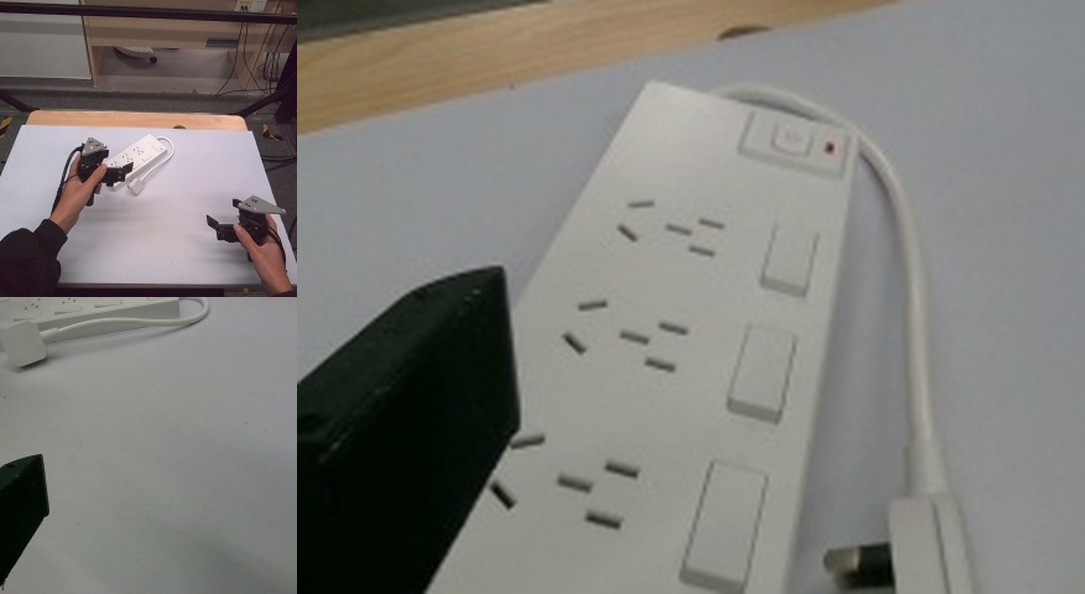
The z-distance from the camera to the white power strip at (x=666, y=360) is 199 millimetres.
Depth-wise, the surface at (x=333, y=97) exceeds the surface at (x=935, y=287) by 67 millimetres.
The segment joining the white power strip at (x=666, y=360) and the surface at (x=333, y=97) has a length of 220 millimetres.
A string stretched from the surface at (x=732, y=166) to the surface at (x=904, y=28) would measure 190 millimetres.
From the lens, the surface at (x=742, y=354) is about 202 millimetres away.
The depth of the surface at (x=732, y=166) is 253 millimetres.
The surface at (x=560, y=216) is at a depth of 266 millimetres.
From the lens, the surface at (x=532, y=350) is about 197 millimetres away.
